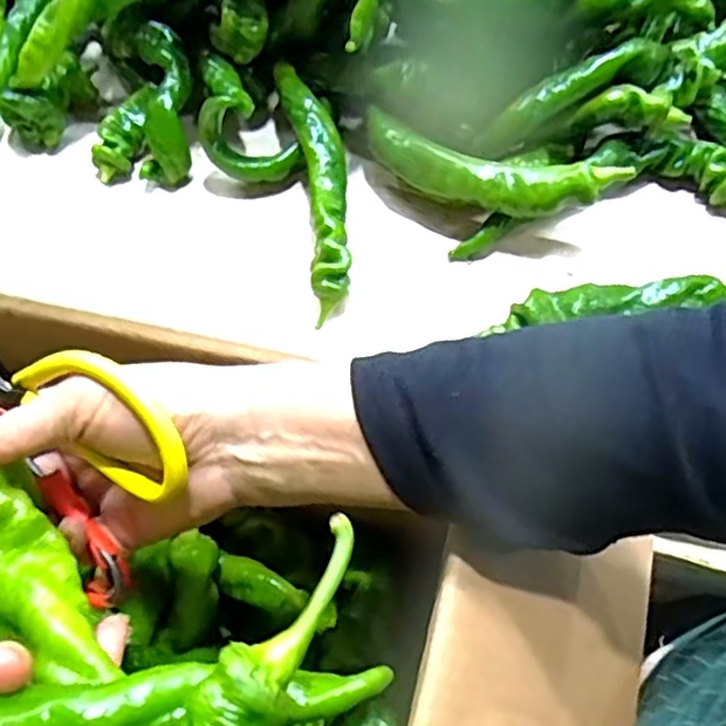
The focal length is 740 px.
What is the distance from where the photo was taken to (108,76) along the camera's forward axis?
2.176 ft

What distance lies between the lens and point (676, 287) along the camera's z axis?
497 mm

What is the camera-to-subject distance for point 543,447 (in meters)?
0.278

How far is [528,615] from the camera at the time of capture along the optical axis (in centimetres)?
32.2

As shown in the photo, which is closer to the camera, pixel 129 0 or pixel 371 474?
pixel 371 474

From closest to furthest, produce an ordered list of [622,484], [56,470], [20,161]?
[622,484] < [56,470] < [20,161]

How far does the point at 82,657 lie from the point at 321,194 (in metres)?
0.365

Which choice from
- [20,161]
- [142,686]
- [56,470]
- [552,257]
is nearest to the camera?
[142,686]

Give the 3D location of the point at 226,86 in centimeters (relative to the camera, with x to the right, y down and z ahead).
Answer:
(-10.3, -20.8, 55.6)

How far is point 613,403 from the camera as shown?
273 millimetres

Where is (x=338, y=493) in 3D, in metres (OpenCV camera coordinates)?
(-0.010, 0.053, 0.301)

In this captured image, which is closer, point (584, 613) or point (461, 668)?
point (461, 668)

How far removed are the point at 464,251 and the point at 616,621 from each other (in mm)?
282

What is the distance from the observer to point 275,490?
11.95 inches

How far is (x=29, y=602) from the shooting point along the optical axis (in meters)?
0.276

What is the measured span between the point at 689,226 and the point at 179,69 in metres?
0.413

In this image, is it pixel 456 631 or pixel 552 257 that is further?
pixel 552 257

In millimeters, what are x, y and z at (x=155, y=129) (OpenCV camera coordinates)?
(-159, -179, 566)

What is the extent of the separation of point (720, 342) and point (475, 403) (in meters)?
0.090

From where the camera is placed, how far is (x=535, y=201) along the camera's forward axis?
20.27 inches

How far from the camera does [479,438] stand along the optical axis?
0.921 feet

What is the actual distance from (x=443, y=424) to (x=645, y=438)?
0.241 feet

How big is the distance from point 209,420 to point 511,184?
314 mm
